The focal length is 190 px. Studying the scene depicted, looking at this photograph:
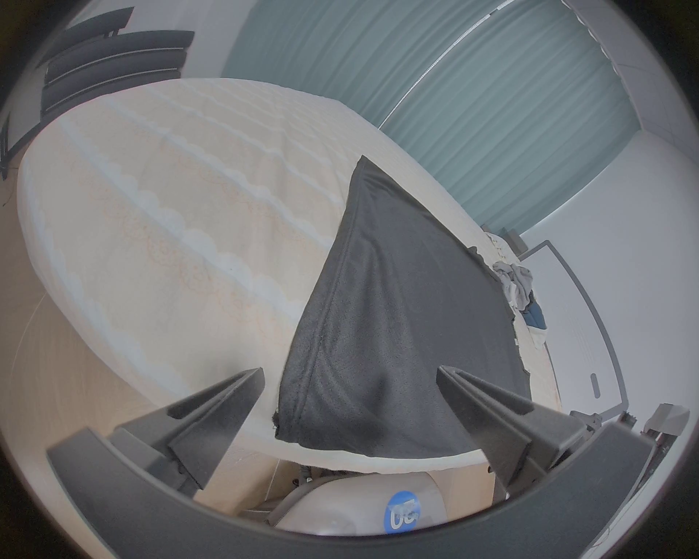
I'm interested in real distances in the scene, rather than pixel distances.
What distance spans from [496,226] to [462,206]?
0.46 meters

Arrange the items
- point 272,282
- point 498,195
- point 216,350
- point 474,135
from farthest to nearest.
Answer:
point 498,195 > point 474,135 > point 272,282 > point 216,350

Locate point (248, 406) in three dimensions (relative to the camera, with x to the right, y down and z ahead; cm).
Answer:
(-4.7, 5.9, 7.1)

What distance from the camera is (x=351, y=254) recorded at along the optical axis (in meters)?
0.18

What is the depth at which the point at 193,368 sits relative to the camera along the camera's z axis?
0.07 m

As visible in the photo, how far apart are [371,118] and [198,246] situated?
1.73 metres

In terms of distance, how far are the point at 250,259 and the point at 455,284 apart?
0.29 m

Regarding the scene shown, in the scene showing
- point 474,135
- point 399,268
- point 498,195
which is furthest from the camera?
point 498,195

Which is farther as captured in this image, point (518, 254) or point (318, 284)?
point (518, 254)

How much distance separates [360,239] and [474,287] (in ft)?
0.94

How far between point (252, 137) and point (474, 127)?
1755mm

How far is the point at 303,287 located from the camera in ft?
0.43

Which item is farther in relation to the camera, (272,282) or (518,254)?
(518,254)

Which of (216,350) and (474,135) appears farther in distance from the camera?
(474,135)

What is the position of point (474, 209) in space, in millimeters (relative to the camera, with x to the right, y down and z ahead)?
(1197, -665, 1512)

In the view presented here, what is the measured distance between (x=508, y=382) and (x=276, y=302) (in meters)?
0.42

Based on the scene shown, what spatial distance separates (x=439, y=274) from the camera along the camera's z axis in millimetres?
263

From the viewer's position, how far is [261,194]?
0.494ft

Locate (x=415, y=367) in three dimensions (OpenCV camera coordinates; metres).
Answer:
(0.057, 0.074, 0.146)

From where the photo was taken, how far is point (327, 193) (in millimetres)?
214

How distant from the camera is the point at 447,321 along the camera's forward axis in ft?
0.70

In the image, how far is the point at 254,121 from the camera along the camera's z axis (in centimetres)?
21.6

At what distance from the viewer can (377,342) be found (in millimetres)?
139
